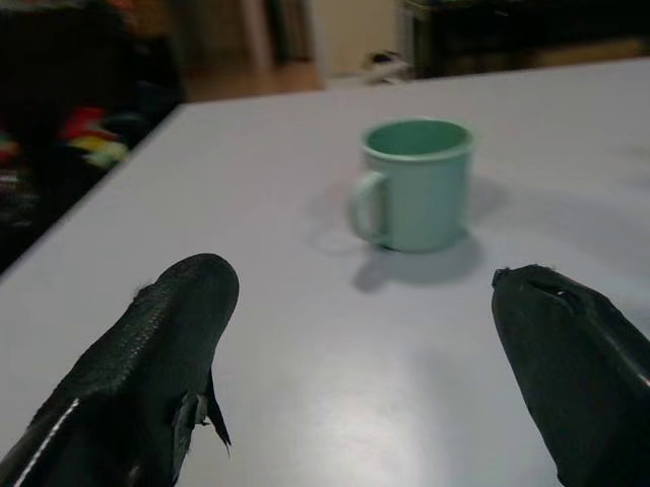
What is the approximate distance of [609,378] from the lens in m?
0.064

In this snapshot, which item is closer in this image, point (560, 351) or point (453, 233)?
point (560, 351)

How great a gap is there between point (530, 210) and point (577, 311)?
0.327 metres

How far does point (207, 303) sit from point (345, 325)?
204 mm

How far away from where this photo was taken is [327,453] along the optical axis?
8.33 inches

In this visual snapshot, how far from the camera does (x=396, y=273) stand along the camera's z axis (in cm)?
31.7

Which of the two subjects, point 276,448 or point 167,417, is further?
point 276,448

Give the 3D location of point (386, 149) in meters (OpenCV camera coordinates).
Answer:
(0.048, -0.077, 0.343)

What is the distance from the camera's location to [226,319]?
100 millimetres

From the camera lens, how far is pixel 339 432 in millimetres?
220

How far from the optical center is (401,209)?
12.11 inches

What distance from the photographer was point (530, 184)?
401 millimetres

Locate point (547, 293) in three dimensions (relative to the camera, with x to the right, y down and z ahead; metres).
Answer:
(0.042, 0.010, 0.078)

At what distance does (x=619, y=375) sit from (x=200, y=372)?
0.072 metres

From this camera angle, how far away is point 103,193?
0.479 metres

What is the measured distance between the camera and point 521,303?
0.285ft

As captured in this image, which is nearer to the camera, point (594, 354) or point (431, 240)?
point (594, 354)

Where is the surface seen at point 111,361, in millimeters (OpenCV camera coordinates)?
(-32, 18, 61)

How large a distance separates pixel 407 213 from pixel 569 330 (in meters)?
0.238

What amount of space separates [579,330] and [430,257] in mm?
260

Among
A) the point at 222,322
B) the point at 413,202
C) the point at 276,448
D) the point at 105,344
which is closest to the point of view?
the point at 105,344

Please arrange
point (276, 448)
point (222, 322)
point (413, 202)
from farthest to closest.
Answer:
point (413, 202) > point (276, 448) > point (222, 322)

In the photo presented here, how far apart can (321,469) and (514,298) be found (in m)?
0.159
